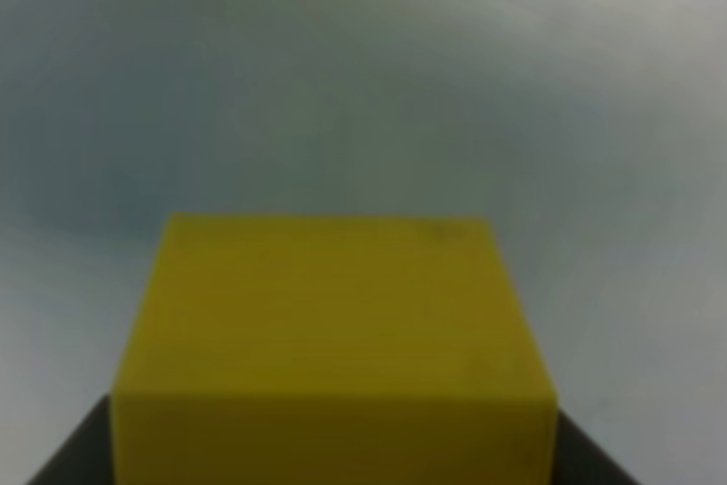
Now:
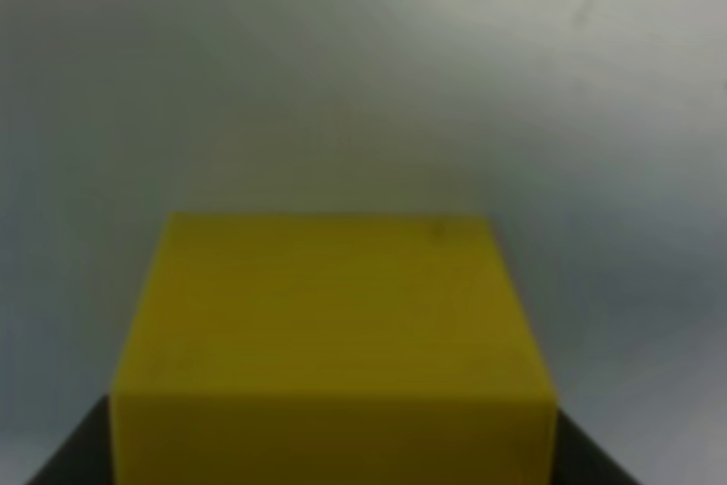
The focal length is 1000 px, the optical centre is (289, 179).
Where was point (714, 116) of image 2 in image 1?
out of view
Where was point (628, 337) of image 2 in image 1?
[695, 127]
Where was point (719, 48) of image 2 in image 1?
out of view
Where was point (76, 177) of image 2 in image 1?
out of view
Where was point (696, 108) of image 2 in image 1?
out of view
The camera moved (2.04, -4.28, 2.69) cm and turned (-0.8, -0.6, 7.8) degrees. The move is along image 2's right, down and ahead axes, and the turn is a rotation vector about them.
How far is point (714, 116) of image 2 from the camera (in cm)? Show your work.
Match in image 1: out of view, so can't triangulate
Depth ≈ 12.7 cm
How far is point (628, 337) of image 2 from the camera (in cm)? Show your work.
Match in image 1: (695, 127)
Lens distortion: small
Without the rotation = (695, 127) rotated by (0.8, 0.6, -7.8) degrees = (696, 57)
Parallax in y = 57 - 337 = -280 px
Pixels from centre = 57 - 179 = -122 px
Depth = (focal length * move down - pixels from centre * move ahead) / parallax = (1000 * (-4.28) - (-122) * 2.69) / (-280) = (-4280 - (-328.18)) / (-280) = -3951.82 / (-280) = 14.1 cm
